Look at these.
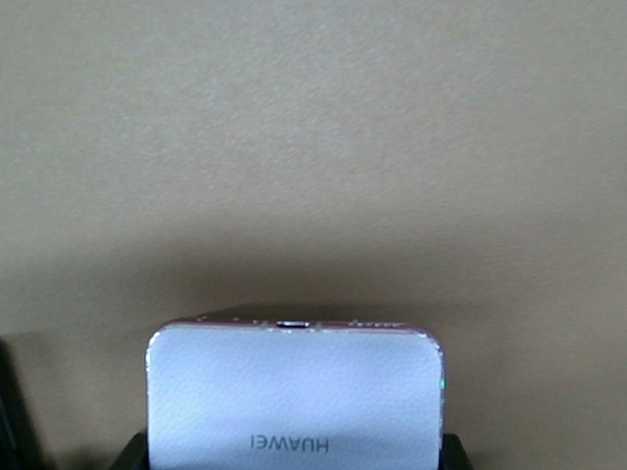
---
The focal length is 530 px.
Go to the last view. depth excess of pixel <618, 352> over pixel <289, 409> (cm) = 3.1
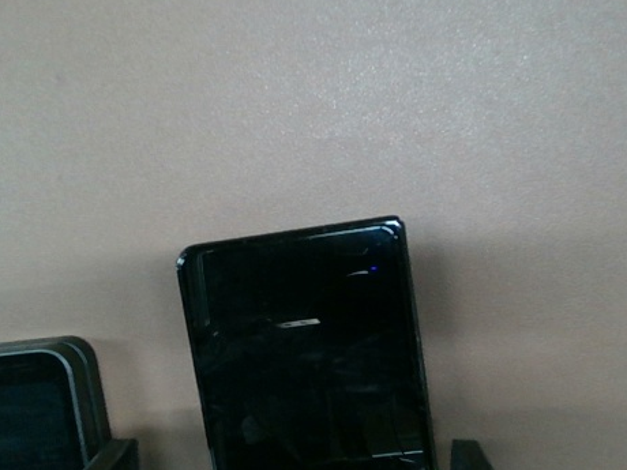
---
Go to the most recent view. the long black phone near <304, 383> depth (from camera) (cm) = 15.5
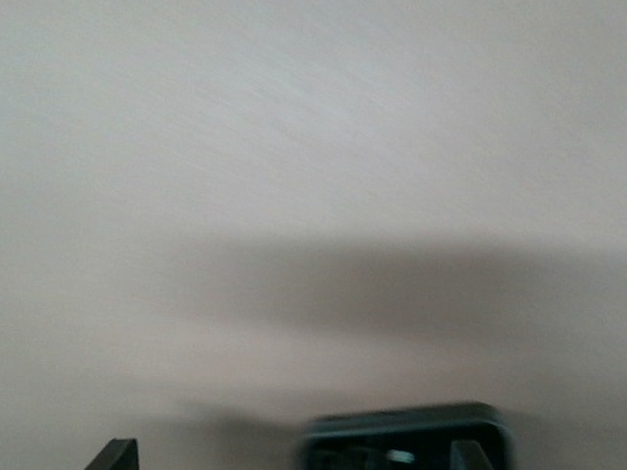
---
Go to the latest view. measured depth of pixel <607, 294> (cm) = 17.4
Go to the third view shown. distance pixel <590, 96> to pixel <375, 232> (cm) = 8.3
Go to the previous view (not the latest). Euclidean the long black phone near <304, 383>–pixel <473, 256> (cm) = 6.5
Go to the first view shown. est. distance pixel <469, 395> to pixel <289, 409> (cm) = 6.0
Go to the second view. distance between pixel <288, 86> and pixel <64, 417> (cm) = 12.6
